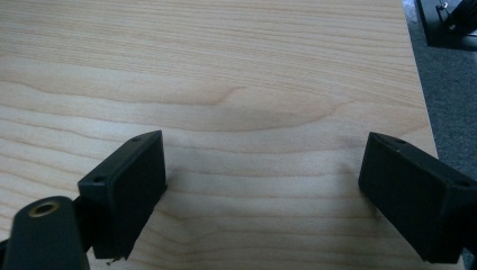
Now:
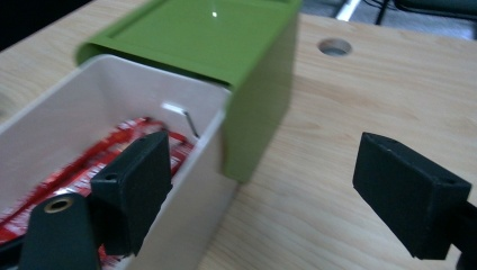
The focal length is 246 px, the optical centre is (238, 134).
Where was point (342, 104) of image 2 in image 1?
out of view
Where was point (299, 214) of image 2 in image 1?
[16, 76]
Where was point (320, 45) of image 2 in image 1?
out of view
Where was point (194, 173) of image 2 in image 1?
out of view
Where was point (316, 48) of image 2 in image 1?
out of view
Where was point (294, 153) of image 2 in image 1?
[29, 0]
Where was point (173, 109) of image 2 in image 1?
out of view
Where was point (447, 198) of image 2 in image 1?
on the gripper
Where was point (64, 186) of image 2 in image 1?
out of view
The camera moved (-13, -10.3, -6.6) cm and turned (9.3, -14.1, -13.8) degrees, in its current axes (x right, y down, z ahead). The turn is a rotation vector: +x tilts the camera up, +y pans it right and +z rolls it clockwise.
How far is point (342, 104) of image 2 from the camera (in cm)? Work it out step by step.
In image 1: out of view, so can't triangulate
Depth: about 30.1 cm
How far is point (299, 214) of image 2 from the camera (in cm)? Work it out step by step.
In image 1: (16, 76)
Lens distortion: small
With the camera's turn undone = (16, 76) rotated by (-9.3, 14.1, 13.8) degrees = (124, 87)
Disparity in x = 124 - 299 = -175 px
Pixels from centre = 124 - 238 = -114 px
Depth = (focal length * move right - pixels from centre * move ahead) / disparity = (246 * (-13) - (-114) * (-6.6)) / (-175) = (-3198 - 752.4) / (-175) = -3950.4 / (-175) = 22.6 cm
